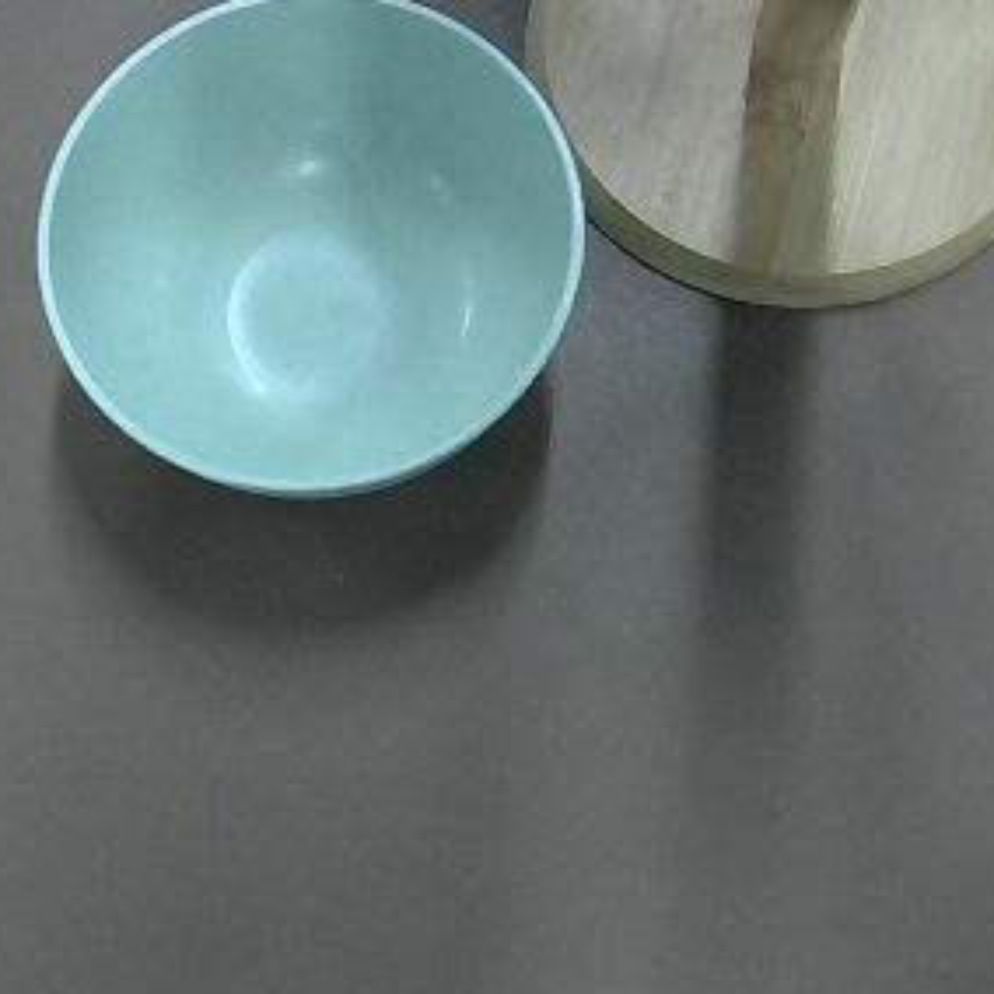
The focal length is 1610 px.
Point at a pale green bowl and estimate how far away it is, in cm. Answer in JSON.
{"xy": [316, 208], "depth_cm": 44.0}
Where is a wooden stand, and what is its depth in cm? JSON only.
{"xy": [806, 33], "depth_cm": 42.1}
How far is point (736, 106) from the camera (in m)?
0.44
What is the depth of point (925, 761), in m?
0.41
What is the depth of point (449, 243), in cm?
43.0
